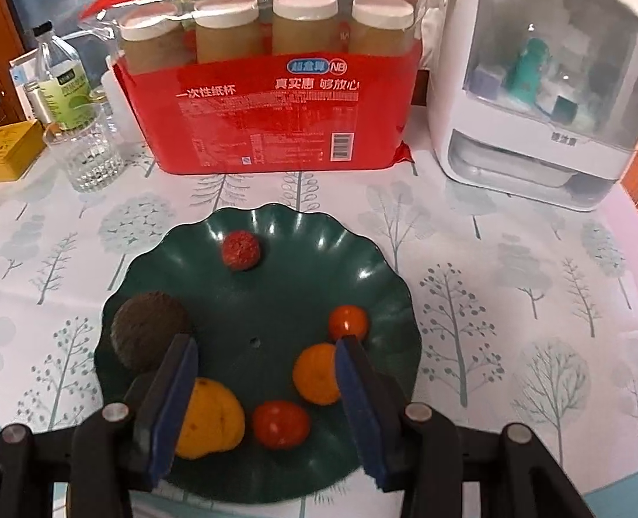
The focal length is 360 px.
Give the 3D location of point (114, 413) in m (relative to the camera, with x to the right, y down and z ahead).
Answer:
(-0.048, 0.039, 0.071)

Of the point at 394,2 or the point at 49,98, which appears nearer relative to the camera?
the point at 394,2

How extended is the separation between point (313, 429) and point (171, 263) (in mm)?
179

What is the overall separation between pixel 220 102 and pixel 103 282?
0.202 metres

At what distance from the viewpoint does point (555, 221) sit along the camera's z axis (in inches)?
13.94

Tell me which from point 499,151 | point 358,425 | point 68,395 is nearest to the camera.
point 358,425

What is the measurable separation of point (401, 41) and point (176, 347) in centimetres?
28.5

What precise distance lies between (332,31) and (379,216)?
179 mm

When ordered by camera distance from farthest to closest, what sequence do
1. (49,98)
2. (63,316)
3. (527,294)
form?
(49,98), (527,294), (63,316)

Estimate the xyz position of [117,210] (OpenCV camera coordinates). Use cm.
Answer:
(-22.2, -5.4, 34.6)

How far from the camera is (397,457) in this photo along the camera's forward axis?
71 millimetres

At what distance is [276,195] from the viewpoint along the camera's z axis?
363 millimetres

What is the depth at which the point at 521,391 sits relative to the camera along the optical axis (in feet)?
0.802

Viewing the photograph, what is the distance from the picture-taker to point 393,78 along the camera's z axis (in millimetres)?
284

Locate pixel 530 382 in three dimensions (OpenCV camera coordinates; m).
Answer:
(0.180, 0.102, 0.248)

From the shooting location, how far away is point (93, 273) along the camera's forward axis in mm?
297

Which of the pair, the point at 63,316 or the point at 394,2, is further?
the point at 63,316

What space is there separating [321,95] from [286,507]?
1.072 ft

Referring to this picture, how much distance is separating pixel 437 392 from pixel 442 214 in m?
0.183

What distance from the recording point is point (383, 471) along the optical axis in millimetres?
69

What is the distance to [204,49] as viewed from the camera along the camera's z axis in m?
0.253

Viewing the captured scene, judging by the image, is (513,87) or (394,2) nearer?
(394,2)

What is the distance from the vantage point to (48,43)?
31.7cm
